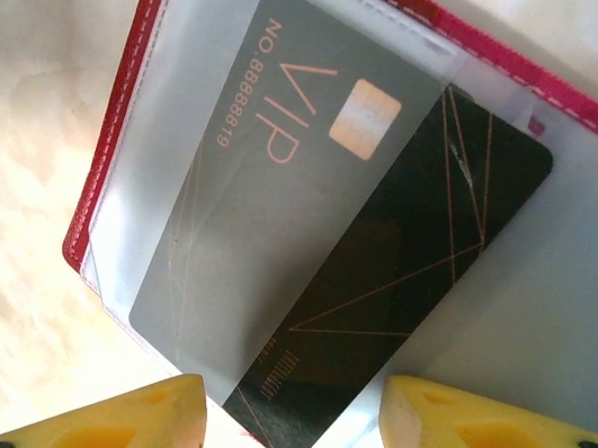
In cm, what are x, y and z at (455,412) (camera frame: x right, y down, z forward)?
(2.6, 3.1, 7.2)

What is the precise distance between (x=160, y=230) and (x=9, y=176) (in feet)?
0.26

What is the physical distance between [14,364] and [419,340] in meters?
0.17

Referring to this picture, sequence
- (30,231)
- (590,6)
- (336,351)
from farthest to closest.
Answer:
(30,231) > (336,351) > (590,6)

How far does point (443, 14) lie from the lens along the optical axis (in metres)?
0.07

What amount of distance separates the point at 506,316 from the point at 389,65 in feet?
0.16

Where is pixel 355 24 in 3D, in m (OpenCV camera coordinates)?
(0.009, -0.033, 0.073)

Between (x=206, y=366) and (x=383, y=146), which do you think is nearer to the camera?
(x=383, y=146)

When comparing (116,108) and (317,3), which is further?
(116,108)

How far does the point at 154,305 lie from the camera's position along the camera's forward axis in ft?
0.36

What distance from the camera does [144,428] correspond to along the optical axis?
2.66 inches

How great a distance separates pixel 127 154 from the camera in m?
0.10

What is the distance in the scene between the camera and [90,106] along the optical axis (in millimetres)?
119

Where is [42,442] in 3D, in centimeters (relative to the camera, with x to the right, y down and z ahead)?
(-3.8, 3.2, 6.3)

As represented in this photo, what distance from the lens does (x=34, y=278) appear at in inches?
6.05

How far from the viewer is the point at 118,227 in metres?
0.11

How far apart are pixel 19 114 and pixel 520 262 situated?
144 millimetres

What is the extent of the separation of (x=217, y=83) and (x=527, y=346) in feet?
0.24

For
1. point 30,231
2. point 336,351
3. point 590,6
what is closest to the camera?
point 590,6

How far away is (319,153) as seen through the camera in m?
0.08

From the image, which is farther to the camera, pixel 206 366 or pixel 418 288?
pixel 206 366

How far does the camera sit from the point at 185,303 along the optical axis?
0.10 metres
